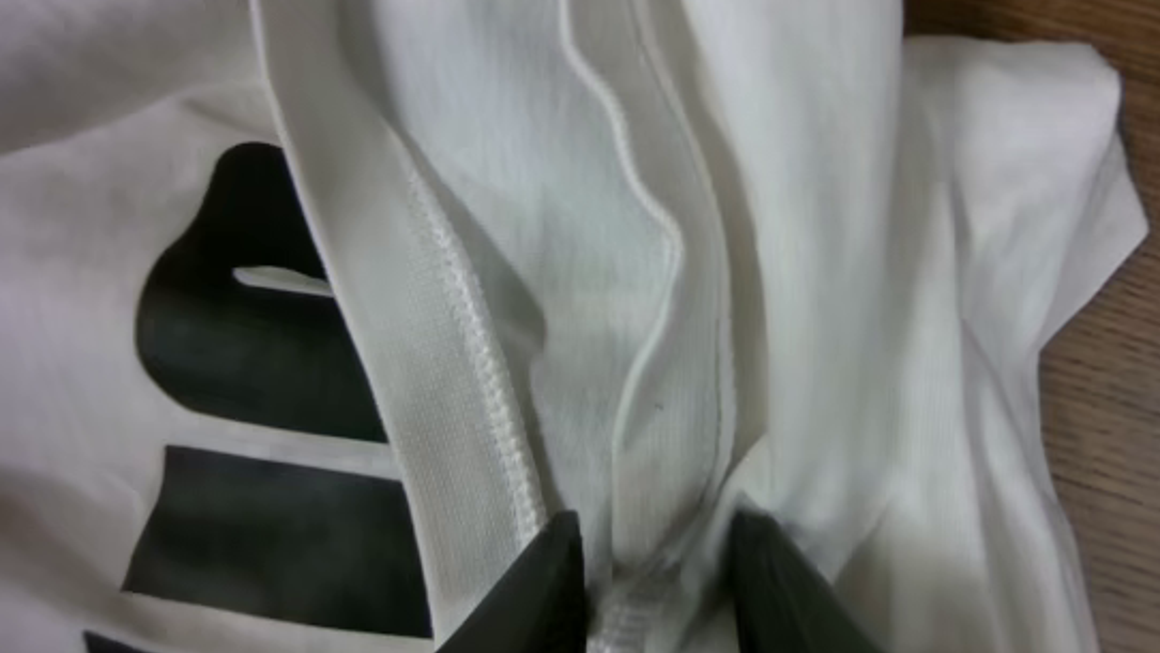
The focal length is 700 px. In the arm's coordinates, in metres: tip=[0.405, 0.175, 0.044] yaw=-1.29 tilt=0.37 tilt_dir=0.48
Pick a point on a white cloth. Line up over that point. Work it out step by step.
White cloth: at (720, 228)
Spot straight below the gripper: (672, 546)
Gap right in the image ≈ 0.005 m
Gap up in the image ≈ 0.044 m
Image right, in the arm's axes = (cos(yaw), sin(yaw)) = (cos(-1.29), sin(-1.29)) = (0.277, -0.961)
Image up, in the arm's axes = (-sin(yaw), cos(yaw)) = (0.961, 0.277)
Move = gap right * image right + gap up * image up = 0.005 * (0.277, -0.961) + 0.044 * (0.961, 0.277) = (0.044, 0.007) m
Goal = tip + move = (0.405, 0.175) + (0.044, 0.007) = (0.449, 0.182) m
Length of the move = sqrt(0.044^2 + 0.007^2) = 0.045 m
Lined up already (within 0.02 m)? 0.045 >= 0.02, so no
